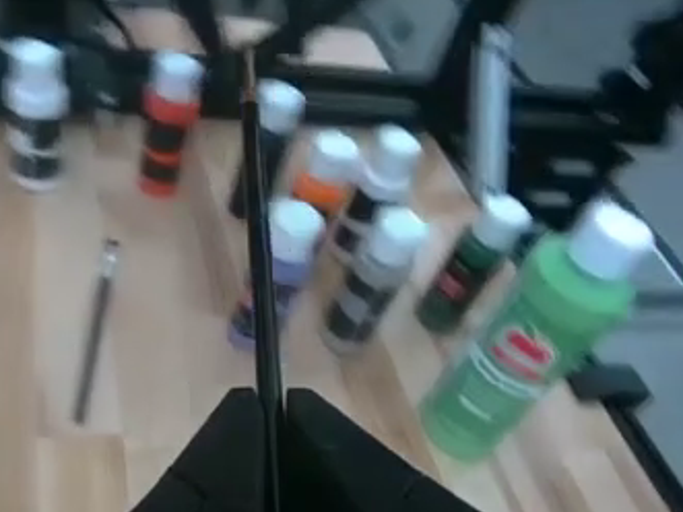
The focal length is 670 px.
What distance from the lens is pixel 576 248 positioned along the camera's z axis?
0.322 meters

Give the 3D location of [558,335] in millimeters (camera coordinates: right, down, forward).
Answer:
(99, 38, 330)

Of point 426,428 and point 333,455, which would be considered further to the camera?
point 426,428

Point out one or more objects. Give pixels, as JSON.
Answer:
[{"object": "thin dark brush", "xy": [256, 232]}]

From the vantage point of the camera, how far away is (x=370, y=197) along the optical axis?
0.448 metres

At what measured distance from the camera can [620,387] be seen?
0.479 metres

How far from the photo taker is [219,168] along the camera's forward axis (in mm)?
527

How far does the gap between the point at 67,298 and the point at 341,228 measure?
19.1 cm

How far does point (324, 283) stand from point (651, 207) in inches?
89.70

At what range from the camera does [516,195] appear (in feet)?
2.475

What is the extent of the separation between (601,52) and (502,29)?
2.947 metres

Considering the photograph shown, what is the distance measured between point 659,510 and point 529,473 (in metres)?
0.082

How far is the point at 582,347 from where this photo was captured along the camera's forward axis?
33.9 centimetres

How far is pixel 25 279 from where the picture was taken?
1.275ft

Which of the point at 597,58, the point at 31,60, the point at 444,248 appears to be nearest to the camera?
the point at 31,60

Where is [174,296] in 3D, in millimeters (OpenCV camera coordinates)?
(-108, 26, 419)

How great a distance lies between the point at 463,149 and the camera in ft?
2.114

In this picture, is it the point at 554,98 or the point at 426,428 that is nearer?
the point at 426,428
